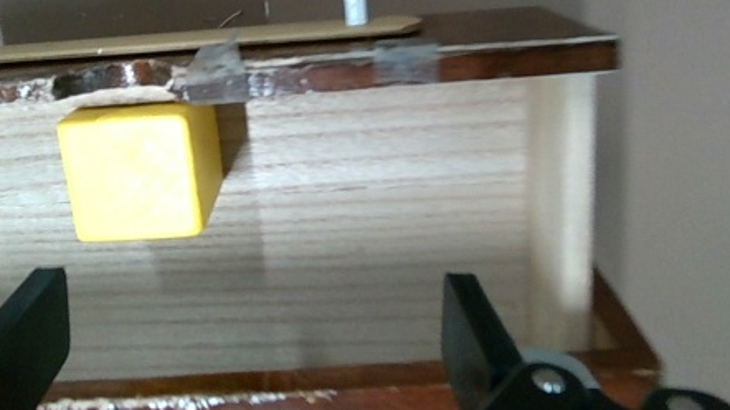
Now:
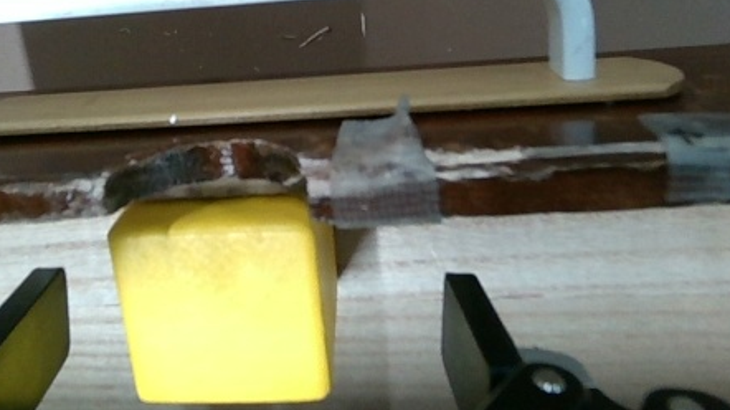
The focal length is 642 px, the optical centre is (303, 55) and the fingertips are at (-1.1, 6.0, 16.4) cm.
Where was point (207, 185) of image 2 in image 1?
[122, 94]
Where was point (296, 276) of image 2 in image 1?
[178, 150]
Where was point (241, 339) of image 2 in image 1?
[144, 194]
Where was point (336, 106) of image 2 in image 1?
[201, 41]
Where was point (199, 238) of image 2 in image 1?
[116, 126]
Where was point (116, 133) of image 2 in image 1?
[64, 61]
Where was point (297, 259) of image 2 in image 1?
[178, 138]
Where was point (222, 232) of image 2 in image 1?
[130, 121]
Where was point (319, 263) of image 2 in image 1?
[194, 144]
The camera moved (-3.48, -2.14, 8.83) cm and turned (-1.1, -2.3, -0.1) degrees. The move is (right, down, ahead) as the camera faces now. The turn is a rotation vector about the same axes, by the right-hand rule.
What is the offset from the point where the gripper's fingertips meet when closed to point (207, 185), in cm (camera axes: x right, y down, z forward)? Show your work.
Same point in image 1: (122, 94)
Lens distortion: small
With the camera's turn undone = (122, 94) rotated by (1.1, 2.3, 0.1) degrees = (150, 81)
Shift in y = 81 - 185 = -104 px
Pixels from centre = 81 - 55 = 26 px
Depth = (focal length * move down - pixels from centre * move ahead) / shift = (642 * (-2.14) - 26 * 8.83) / (-104) = (-1373.88 - 229.58) / (-104) = -1603.46 / (-104) = 15.4 cm
Right of the camera = (x - centre x) * depth / focal length = (207 - 303) * 15.4 / 642 = -2.3 cm
Down from the camera = (y - centre y) * depth / focal length = (185 - 55) * 15.4 / 642 = 3.1 cm
Offset = (right, down, depth) - fingertips = (-2.3, 3.1, 15.4) - (-1.1, 6.0, 16.4) = (-1.2, -2.9, -1.0) cm
Is that point where the fingertips would close? no
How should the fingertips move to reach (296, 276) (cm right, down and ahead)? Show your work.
Same point in image 1: (178, 150)
Lens distortion: small
With the camera's turn undone = (178, 150) rotated by (1.1, 2.3, 0.1) degrees = (205, 137)
Shift in y = 137 - 276 = -139 px
Pixels from centre = 137 - 55 = 82 px
Depth = (focal length * move down - pixels from centre * move ahead) / shift = (642 * (-2.14) - 82 * 8.83) / (-139) = (-1373.88 - 724.06) / (-139) = -2097.94 / (-139) = 15.1 cm
Right of the camera = (x - centre x) * depth / focal length = (296 - 303) * 15.1 / 642 = -0.2 cm
Down from the camera = (y - centre y) * depth / focal length = (276 - 55) * 15.1 / 642 = 5.2 cm
Offset = (right, down, depth) - fingertips = (-0.2, 5.2, 15.1) - (-1.1, 6.0, 16.4) = (0.9, -0.8, -1.3) cm
Is that point where the fingertips would close? yes
